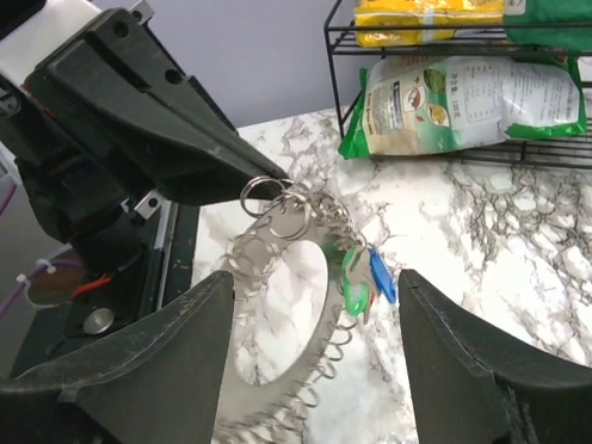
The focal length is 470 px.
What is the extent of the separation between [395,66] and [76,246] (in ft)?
1.310

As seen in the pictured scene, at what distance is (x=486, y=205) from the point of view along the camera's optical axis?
485 millimetres

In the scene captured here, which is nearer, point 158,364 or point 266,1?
point 158,364

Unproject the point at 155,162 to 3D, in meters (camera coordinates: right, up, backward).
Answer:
(-0.076, 0.032, -0.263)

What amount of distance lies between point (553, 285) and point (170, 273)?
1.250 feet

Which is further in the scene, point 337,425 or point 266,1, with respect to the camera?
point 266,1

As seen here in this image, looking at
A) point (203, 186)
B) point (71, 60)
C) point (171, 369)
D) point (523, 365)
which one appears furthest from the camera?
point (203, 186)

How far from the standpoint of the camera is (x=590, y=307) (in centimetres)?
37.1

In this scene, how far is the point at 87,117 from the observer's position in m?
0.243

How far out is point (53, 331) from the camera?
47.7cm

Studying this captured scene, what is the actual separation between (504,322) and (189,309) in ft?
1.113

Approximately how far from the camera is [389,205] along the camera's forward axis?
20.38 inches

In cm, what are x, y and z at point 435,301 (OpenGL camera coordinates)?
(3.3, -1.9, -11.0)

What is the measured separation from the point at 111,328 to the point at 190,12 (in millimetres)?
424

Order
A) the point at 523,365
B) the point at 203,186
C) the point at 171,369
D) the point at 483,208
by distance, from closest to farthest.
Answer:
the point at 523,365 → the point at 171,369 → the point at 203,186 → the point at 483,208

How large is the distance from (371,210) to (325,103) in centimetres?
27.2

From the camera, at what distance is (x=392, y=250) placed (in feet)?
1.536

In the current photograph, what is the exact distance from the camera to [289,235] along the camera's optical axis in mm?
220

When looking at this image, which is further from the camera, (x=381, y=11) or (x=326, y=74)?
(x=326, y=74)

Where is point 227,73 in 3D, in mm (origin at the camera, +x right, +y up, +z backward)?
(-99, 217, -691)

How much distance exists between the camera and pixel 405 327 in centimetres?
13.3

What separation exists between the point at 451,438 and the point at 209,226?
0.494 metres

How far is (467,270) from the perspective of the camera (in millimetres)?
428
